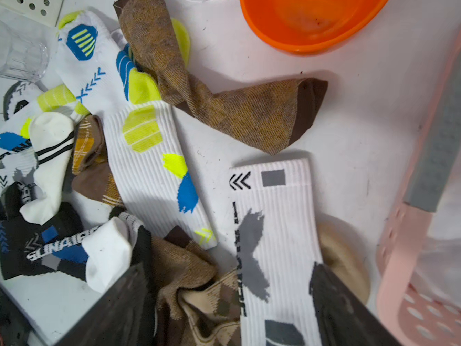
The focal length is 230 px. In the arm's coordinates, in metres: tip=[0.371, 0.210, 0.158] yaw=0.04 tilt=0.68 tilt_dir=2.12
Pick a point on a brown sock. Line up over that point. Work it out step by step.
Brown sock: pixel (265, 115)
Where the gripper would land: (277, 222)
Offset right in the picture ≈ -0.005 m
Offset up in the picture ≈ 0.090 m
Picture right, in the arm's axes = (cos(yaw), sin(yaw)) = (cos(0.04), sin(0.04)) = (0.999, 0.040)
Picture up, in the arm's axes = (-sin(yaw), cos(yaw)) = (-0.040, 0.999)
Move = offset right × picture right + offset up × picture up = -0.005 × (0.999, 0.040) + 0.090 × (-0.040, 0.999) = (-0.009, 0.090) m
Goal = tip + move = (0.371, 0.210) + (-0.009, 0.090) = (0.362, 0.300) m
Length of the move = √((-0.009)² + 0.090²) = 0.090 m
Lined up before moving (within 0.02 m)? 0.090 ≥ 0.02, so no
